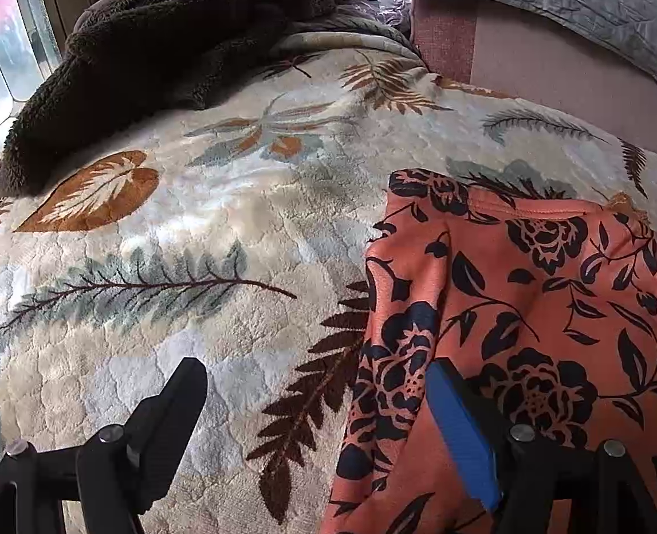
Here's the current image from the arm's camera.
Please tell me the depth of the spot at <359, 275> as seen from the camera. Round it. approximately 23 cm
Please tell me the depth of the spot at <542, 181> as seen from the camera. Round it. approximately 31 cm
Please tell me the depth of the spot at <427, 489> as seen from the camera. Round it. approximately 11 cm
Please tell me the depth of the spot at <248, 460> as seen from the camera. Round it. approximately 16 cm
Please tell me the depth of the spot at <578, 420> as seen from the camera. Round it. approximately 12 cm
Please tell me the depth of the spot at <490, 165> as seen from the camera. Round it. approximately 32 cm
